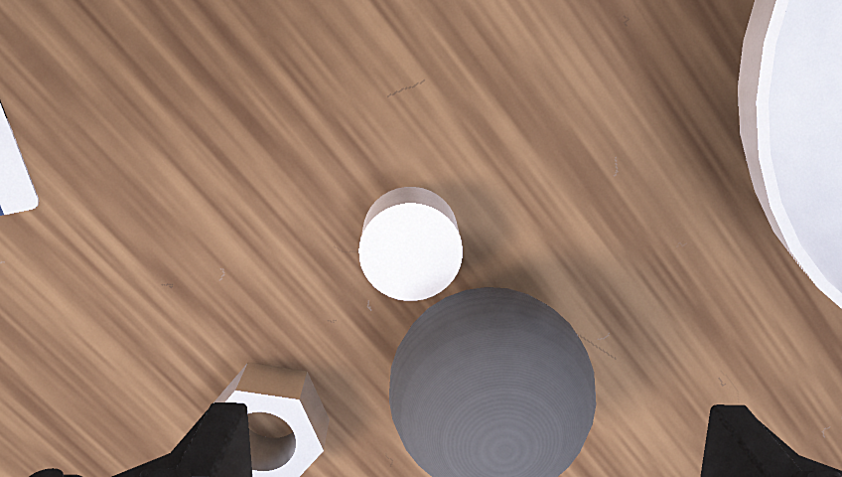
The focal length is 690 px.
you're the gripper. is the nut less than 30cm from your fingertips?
yes
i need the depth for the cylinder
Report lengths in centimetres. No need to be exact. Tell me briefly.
From the lens, the cylinder is about 22cm away.
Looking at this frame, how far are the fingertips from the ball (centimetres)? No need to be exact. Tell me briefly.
Straight-line range from the fingertips to the ball: 8cm.
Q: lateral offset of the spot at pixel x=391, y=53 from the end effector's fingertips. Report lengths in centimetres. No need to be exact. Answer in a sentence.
The arm's lateral step to align the jaws with the spot at pixel x=391, y=53 is 2cm left.
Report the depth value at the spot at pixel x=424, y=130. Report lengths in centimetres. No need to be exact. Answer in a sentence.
The estimated depth of the spot at pixel x=424, y=130 from the camera is 23cm.
